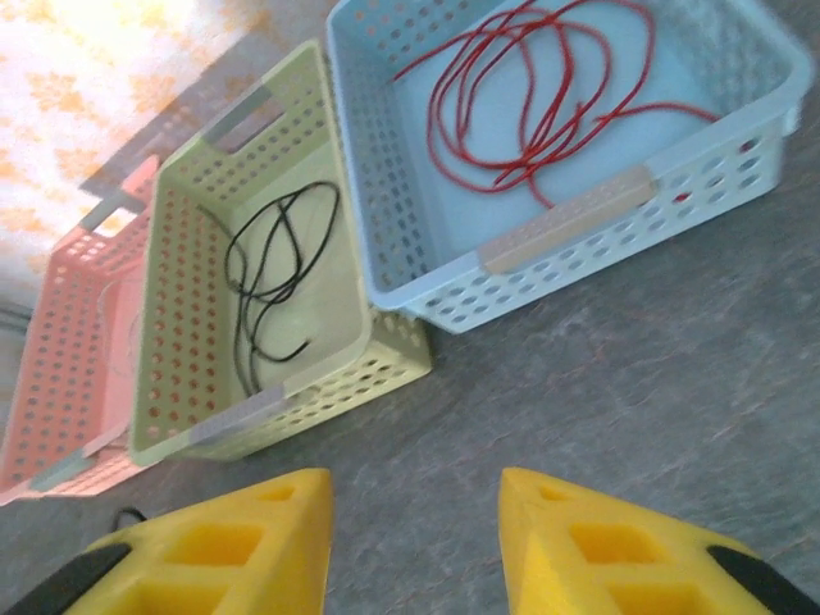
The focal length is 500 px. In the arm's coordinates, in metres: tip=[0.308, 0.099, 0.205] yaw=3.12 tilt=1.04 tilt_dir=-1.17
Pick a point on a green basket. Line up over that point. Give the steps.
Green basket: pixel (365, 351)
Where the gripper would land: (645, 521)
Offset right in the picture ≈ -0.104 m
Offset up in the picture ≈ 0.081 m
Picture right, in the arm's axes = (cos(yaw), sin(yaw)) = (cos(3.12), sin(3.12)) = (-1.000, 0.022)
Picture up, in the arm's axes = (-sin(yaw), cos(yaw)) = (-0.022, -1.000)
Move = offset right × picture right + offset up × picture up = -0.104 × (-1.000, 0.022) + 0.081 × (-0.022, -1.000) = (0.102, -0.083) m
New position = tip + move = (0.308, 0.099) + (0.102, -0.083) = (0.410, 0.016) m
Length of the move = √(0.102² + (-0.083)²) = 0.132 m
Lined up before moving (within 0.02 m)? 0.132 ≥ 0.02, so no
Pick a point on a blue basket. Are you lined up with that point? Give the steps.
Blue basket: pixel (500, 246)
Where the gripper would land: (645, 521)
Offset right in the picture ≈ -0.022 m
Offset up in the picture ≈ 0.114 m
Picture right, in the arm's axes = (cos(yaw), sin(yaw)) = (cos(3.12), sin(3.12)) = (-1.000, 0.022)
Picture up, in the arm's axes = (-sin(yaw), cos(yaw)) = (-0.022, -1.000)
Move = offset right × picture right + offset up × picture up = -0.022 × (-1.000, 0.022) + 0.114 × (-0.022, -1.000) = (0.019, -0.114) m
New position = tip + move = (0.308, 0.099) + (0.019, -0.114) = (0.327, -0.015) m
Length of the move = √(0.019² + (-0.114)²) = 0.116 m
Lined up (within 0.02 m)? 0.116 ≥ 0.02, so no
